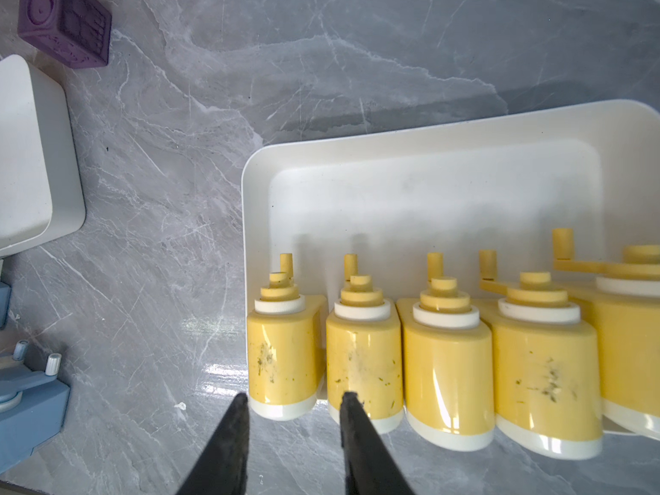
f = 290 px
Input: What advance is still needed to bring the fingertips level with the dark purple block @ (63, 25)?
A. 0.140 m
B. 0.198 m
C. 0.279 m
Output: C. 0.279 m
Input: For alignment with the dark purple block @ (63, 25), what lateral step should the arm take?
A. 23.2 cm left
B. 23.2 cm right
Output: A. 23.2 cm left
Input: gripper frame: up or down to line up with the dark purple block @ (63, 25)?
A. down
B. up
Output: B. up
